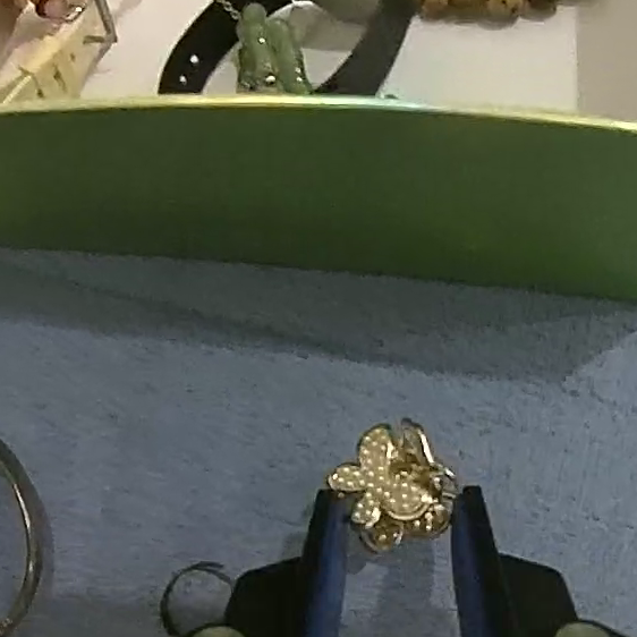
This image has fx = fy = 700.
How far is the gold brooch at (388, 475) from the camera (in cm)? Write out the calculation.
Real size ≈ 2.3 cm
Edges: (363, 435), (427, 537)
Apparent size = √((427 - 363)² + (537 - 435)²) = 120 px
Depth = focal length · real size / apparent size = 700 · 2.3 / 120 = 13.4 cm
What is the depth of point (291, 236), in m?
0.148
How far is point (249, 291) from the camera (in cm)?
16.8
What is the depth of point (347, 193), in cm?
12.4
